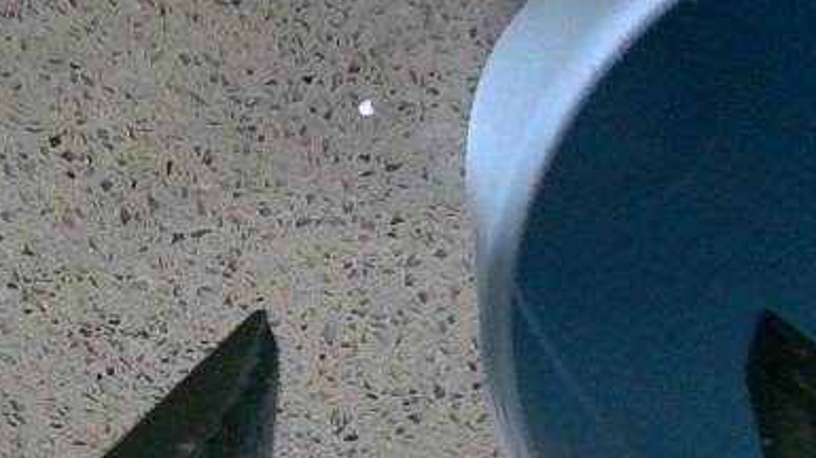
the cup at (596, 47) observed depth ... 7.3 cm
lateral gap to the cup at (596, 47) ... Right 0.6 cm
